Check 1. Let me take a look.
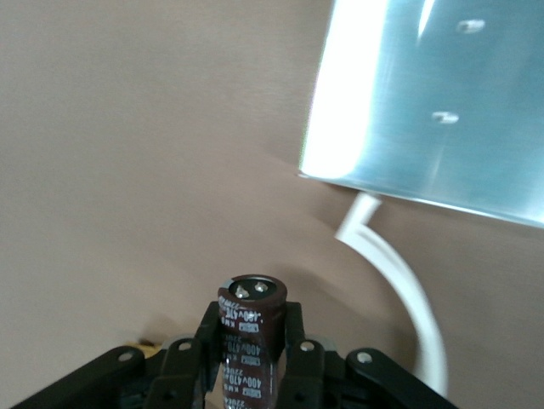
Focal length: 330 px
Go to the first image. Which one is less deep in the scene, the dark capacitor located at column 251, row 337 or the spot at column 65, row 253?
the dark capacitor located at column 251, row 337
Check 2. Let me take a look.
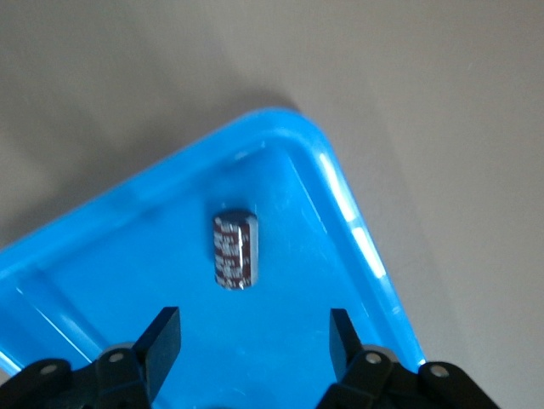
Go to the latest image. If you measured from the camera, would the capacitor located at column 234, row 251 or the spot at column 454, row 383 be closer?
the spot at column 454, row 383
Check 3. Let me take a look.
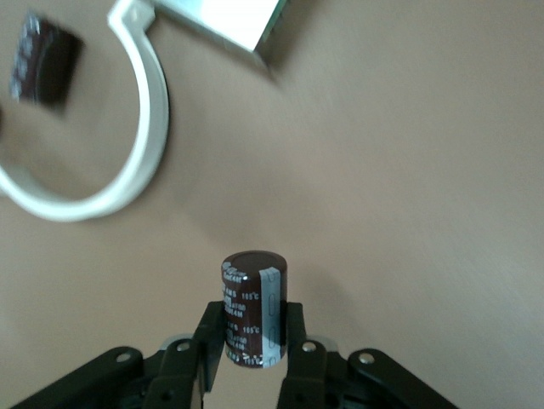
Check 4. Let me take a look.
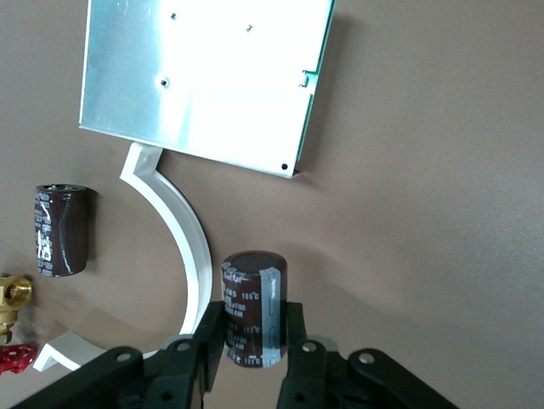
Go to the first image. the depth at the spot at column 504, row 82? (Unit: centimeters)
12.0cm
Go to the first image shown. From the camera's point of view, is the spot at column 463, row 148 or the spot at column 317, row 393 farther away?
the spot at column 463, row 148
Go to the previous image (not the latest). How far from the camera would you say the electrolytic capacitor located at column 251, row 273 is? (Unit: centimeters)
14.2cm
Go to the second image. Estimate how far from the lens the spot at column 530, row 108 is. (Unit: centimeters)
22.2cm
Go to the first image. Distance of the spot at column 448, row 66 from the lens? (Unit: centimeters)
12.4cm
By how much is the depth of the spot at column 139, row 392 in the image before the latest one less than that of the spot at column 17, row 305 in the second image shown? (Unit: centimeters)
12.6cm
